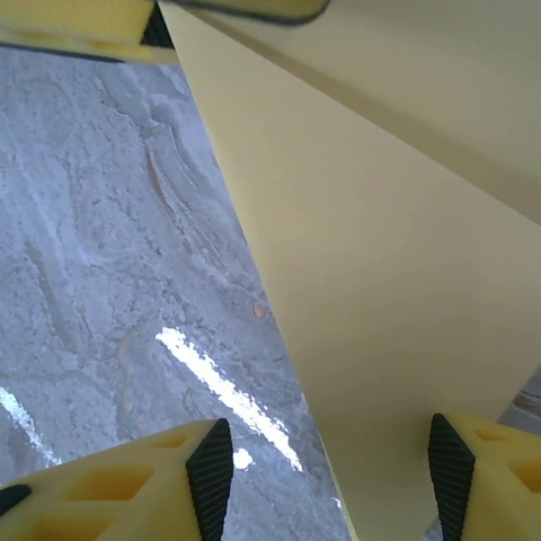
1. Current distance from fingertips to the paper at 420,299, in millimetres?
Looks like 39 mm.
